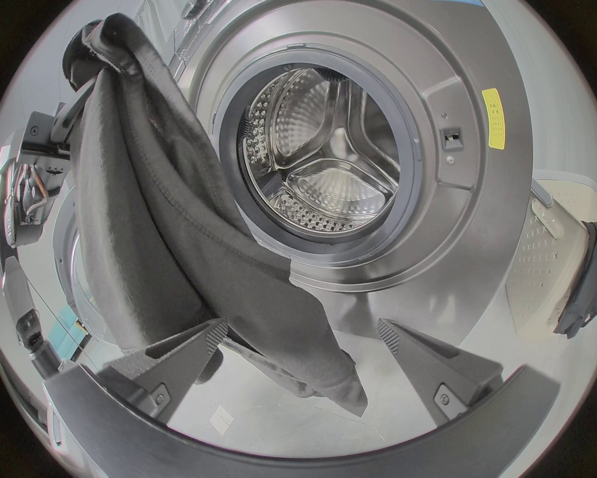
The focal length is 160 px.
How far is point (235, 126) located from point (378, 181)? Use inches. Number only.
15.5
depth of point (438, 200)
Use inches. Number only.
5.5
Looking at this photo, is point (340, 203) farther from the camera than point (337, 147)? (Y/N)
Y
